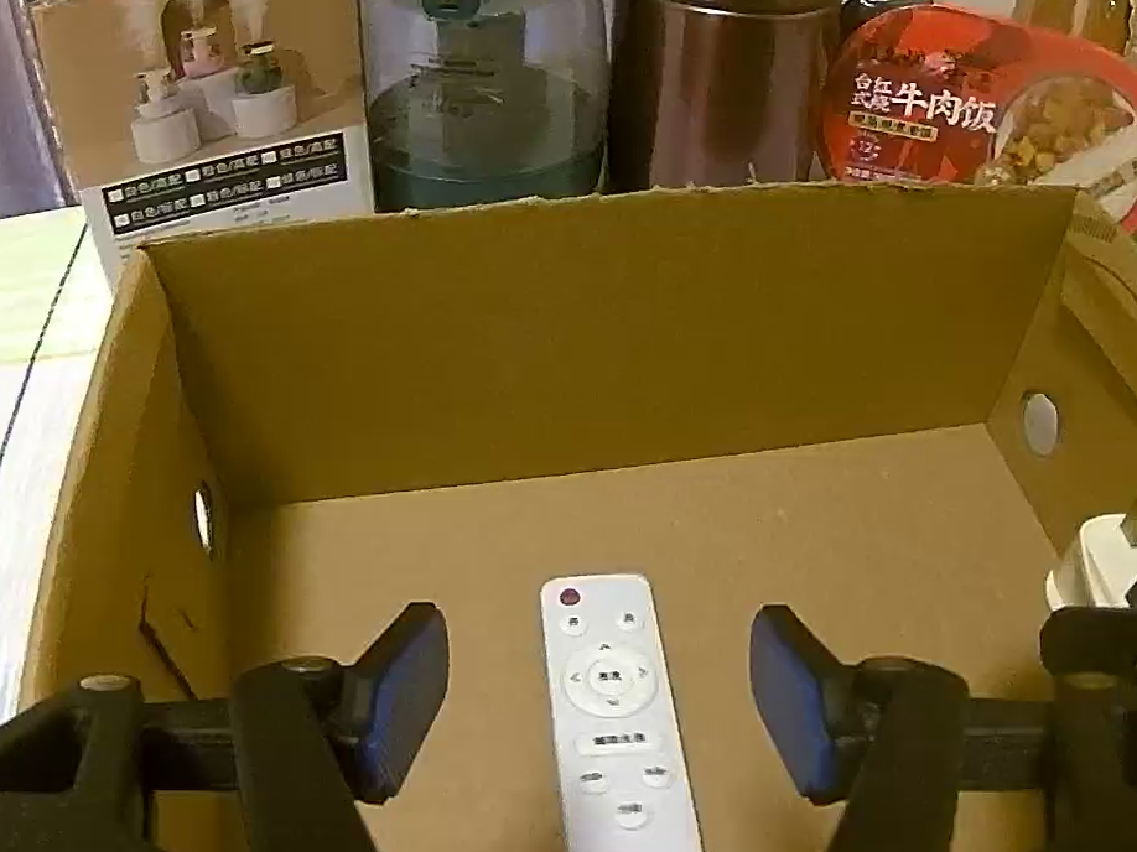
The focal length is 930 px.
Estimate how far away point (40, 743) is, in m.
0.08
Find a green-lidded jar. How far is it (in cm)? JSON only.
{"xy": [486, 65], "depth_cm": 37.8}
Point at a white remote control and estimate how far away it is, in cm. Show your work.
Position in the image: (618, 721)
Opposite edges: (552, 736), (676, 719)
Span in the image = √((676 - 552)² + (736 - 719)²) = 125 px
Real span ≈ 3.9 cm
Distance from the camera = focal length × real span / span in the image = 930 × 3.9 / 125 = 29.0 cm
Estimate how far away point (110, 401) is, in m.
0.21
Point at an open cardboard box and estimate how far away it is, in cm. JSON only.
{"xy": [603, 306], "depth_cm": 30.5}
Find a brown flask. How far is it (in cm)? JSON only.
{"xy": [727, 21], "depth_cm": 38.9}
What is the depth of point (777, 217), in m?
0.29
